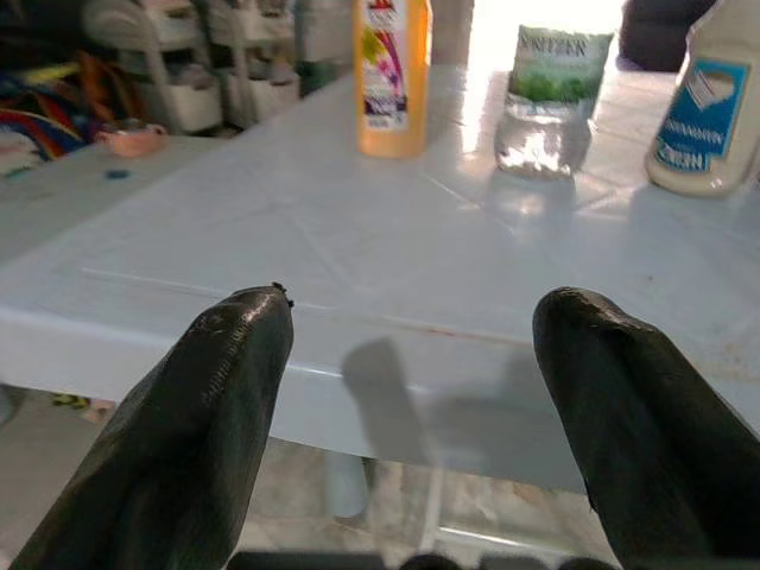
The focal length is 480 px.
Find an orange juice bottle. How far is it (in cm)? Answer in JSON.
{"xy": [392, 29], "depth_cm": 31.4}
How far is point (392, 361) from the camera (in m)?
0.171
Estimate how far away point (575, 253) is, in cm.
24.6
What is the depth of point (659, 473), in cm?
6.2
